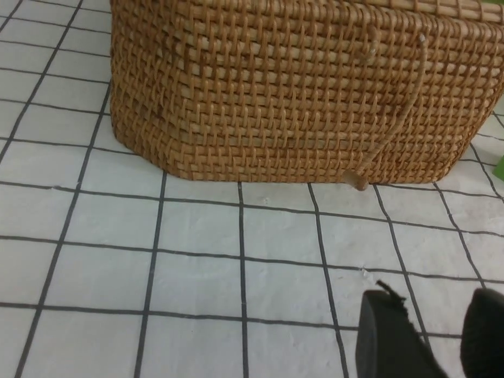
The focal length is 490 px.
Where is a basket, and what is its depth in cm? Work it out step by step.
Pixel: (314, 98)
Edges: (110, 94), (502, 94)
Size in the image = 502 - 110 = 392 px
Real size ≈ 24.9 cm
Distance from the camera = focal length · real size / size in the image = 490 · 24.9 / 392 = 31.1 cm
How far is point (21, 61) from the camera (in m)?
0.389
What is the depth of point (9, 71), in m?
0.378
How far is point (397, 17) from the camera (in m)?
0.261
